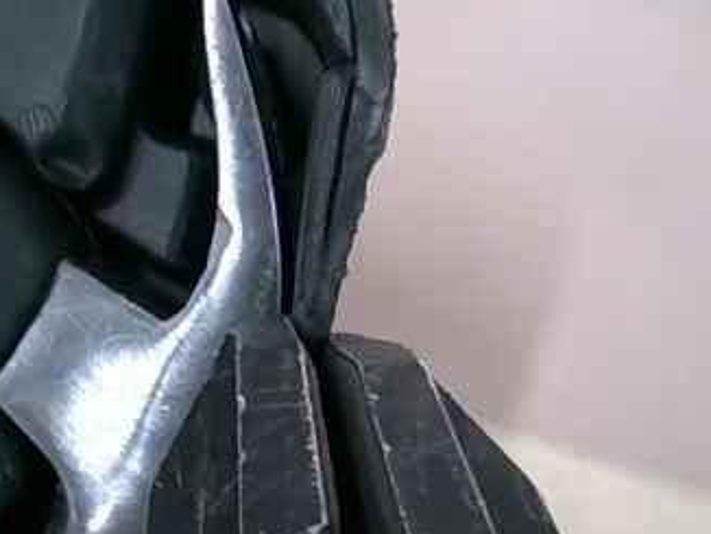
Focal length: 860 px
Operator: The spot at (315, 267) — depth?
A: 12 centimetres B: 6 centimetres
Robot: A
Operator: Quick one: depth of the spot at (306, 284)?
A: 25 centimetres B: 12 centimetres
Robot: B
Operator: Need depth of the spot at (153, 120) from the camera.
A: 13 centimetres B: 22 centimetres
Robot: A
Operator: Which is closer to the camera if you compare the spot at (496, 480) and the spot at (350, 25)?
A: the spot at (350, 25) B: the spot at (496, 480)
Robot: B
